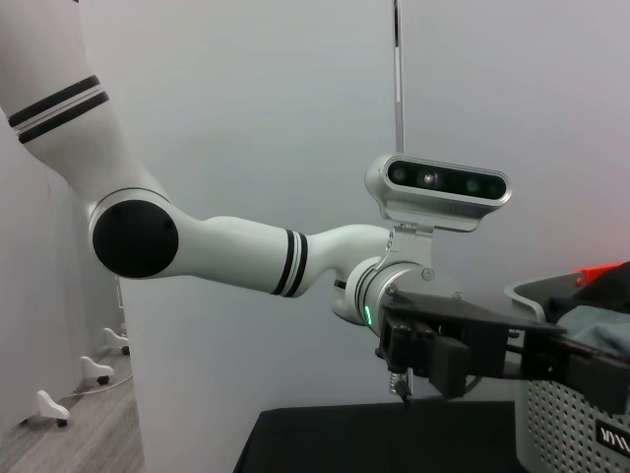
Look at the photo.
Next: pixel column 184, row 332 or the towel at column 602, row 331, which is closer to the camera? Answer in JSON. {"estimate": "towel at column 602, row 331"}
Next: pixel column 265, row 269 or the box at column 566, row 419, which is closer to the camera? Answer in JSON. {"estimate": "pixel column 265, row 269"}
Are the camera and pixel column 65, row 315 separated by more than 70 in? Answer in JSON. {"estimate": true}
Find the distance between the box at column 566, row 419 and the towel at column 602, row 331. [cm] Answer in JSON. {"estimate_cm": 11.4}
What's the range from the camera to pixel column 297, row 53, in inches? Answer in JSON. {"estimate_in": 27.6}
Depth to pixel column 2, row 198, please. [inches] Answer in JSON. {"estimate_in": 85.4}
